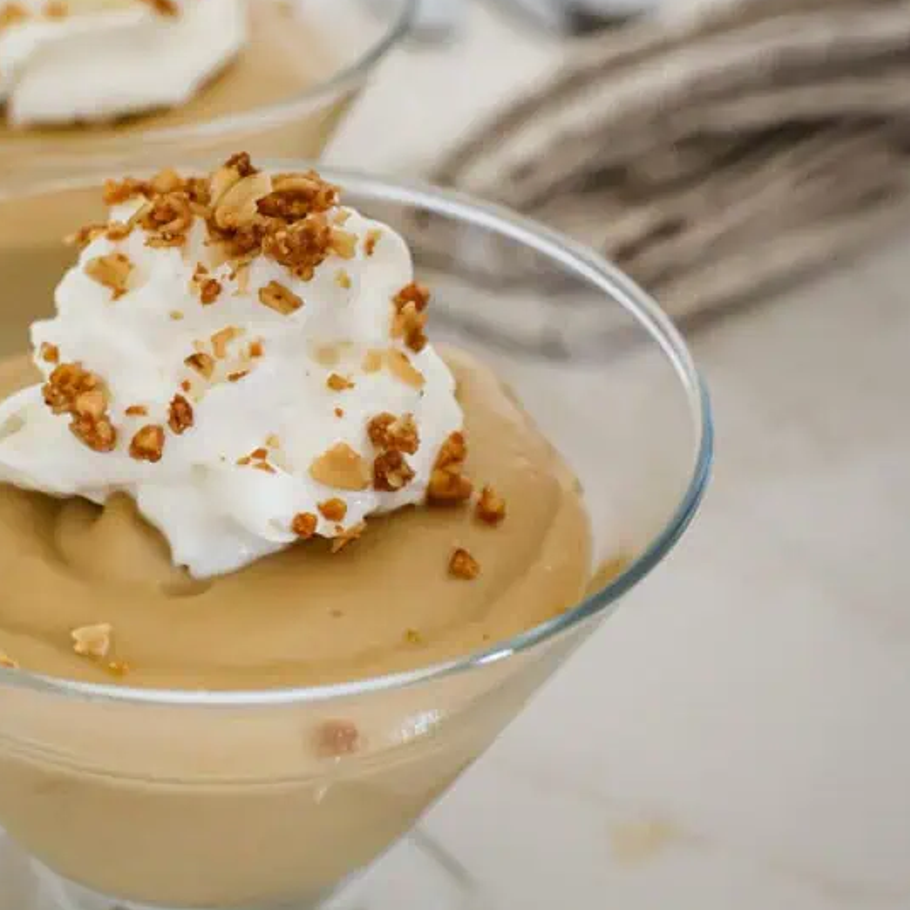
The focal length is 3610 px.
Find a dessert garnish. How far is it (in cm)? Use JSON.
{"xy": [238, 369], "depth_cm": 37.8}
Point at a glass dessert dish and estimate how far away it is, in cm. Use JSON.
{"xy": [201, 815], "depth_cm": 36.5}
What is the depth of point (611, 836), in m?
0.420
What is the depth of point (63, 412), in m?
0.379
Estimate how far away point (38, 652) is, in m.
0.366
